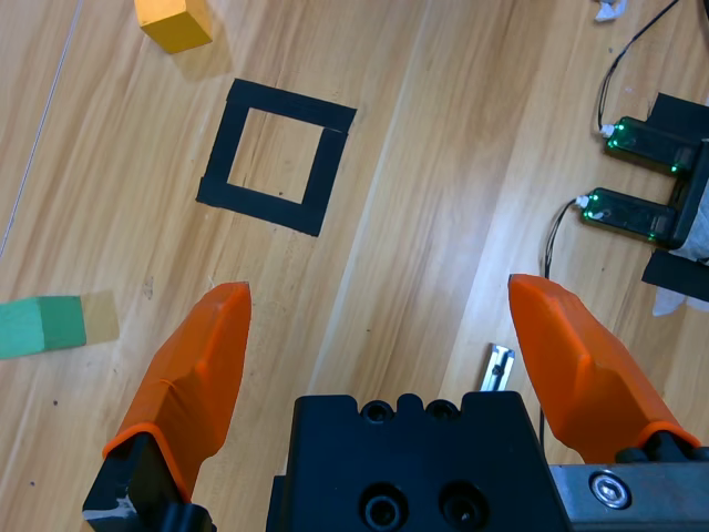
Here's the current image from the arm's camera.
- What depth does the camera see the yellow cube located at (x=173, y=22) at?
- ~12.5 in
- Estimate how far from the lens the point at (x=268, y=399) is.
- ~12.9 in
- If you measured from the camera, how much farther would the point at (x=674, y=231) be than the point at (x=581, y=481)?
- ~8.4 in
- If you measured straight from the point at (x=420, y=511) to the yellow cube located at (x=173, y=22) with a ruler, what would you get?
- ~14.3 in
